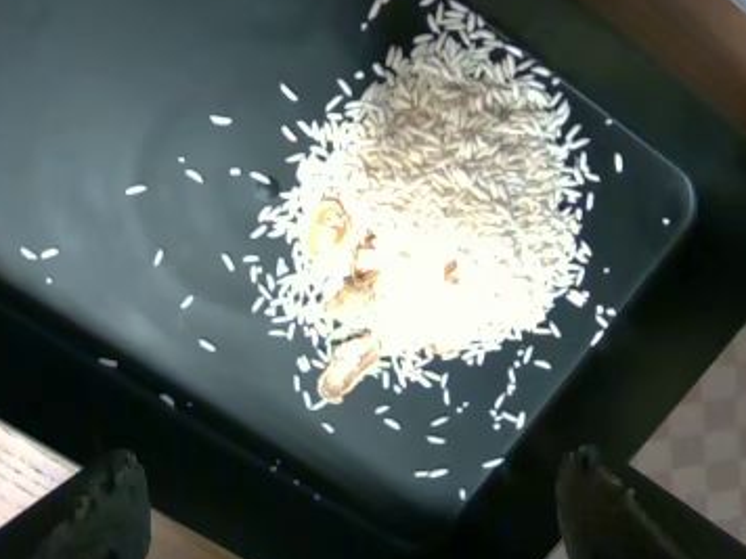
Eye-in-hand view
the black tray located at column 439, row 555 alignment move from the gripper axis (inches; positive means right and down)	(1.3, 5.5)
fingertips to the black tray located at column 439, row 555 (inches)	6.9
